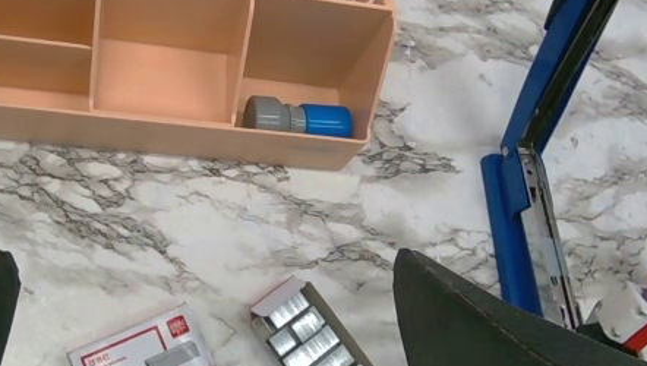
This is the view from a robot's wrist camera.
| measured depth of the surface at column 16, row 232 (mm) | 334 |
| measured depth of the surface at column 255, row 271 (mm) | 373 |
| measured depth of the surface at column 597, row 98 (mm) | 518 |
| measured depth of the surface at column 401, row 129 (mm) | 446 |
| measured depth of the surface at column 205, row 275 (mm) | 361 |
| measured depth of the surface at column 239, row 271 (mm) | 369 |
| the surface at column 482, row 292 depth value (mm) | 119 |
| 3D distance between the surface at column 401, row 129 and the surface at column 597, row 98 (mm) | 174 |
